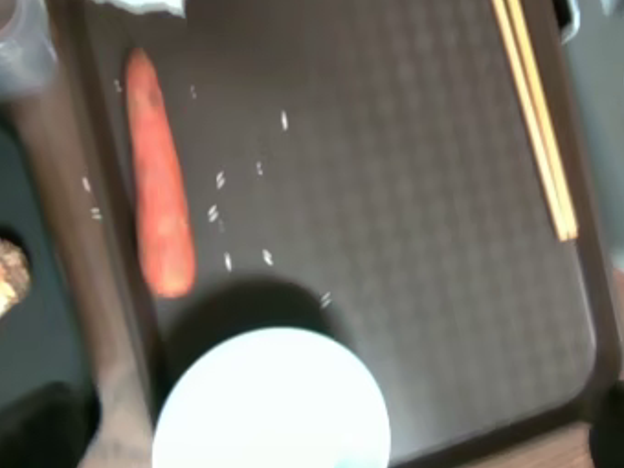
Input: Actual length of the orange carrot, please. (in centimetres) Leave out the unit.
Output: 13.5
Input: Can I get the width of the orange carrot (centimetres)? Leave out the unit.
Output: 2.3
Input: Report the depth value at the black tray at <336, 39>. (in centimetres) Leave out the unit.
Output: 36.6
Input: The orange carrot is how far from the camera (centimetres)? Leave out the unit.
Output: 31.4
